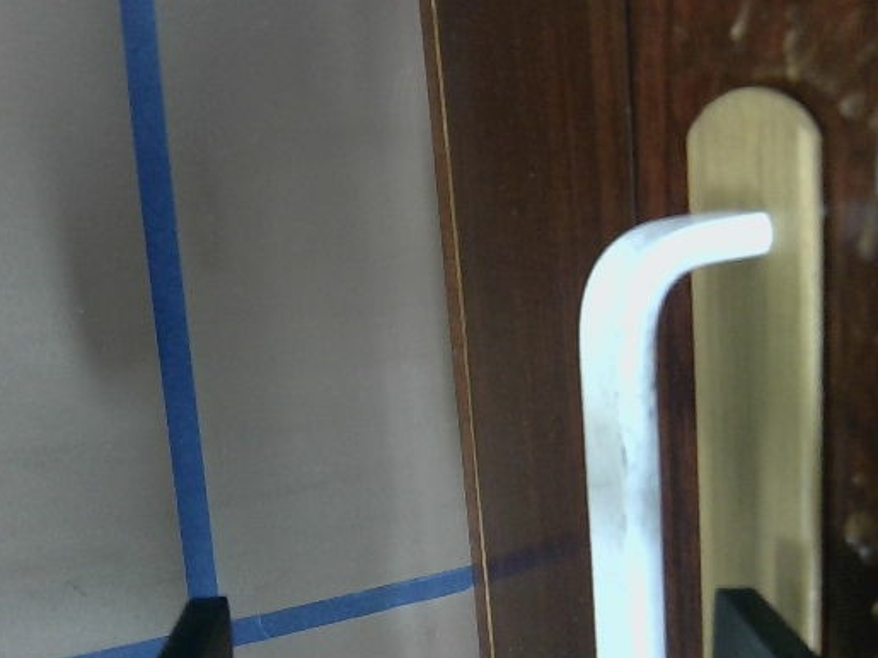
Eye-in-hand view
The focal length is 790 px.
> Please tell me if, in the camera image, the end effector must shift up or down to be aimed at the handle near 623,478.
up
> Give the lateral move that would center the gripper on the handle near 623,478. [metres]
right by 0.025
